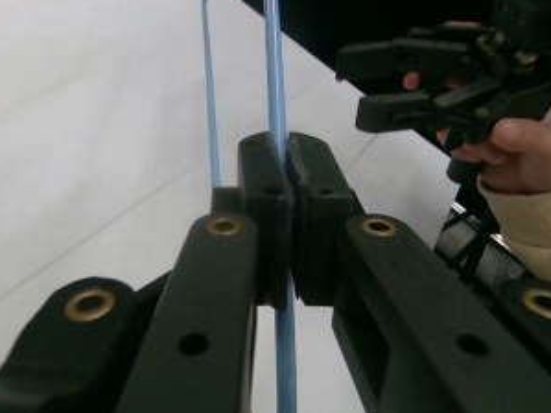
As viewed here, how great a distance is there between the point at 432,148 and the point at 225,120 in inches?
10.16

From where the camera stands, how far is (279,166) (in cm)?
10.2

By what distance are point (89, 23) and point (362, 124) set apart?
27.7 centimetres

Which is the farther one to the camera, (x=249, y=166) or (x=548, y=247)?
(x=548, y=247)

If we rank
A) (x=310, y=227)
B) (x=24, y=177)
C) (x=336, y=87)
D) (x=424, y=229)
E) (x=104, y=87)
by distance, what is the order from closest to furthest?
(x=310, y=227), (x=24, y=177), (x=104, y=87), (x=424, y=229), (x=336, y=87)

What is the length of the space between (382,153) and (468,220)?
1.107 meters

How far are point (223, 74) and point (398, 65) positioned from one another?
175mm

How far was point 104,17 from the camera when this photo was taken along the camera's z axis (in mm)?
371

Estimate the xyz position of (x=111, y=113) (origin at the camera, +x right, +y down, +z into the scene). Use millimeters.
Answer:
(-129, -73, 305)

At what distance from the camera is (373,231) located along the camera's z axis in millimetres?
80

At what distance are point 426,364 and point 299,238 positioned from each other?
45mm

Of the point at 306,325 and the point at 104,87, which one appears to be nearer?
the point at 306,325

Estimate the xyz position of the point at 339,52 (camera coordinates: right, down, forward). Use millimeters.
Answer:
(46, -111, 289)

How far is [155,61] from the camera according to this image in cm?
36.5

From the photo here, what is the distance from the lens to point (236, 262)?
69 mm

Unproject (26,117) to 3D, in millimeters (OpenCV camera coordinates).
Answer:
(-174, -63, 269)

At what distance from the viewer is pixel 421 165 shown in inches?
17.57

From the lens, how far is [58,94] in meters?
0.292

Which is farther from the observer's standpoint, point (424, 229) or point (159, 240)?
point (424, 229)

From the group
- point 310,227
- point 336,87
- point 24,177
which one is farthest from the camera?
point 336,87

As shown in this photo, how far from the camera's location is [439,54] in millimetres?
286

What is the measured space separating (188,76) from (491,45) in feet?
0.810

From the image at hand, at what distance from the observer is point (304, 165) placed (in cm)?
10.2
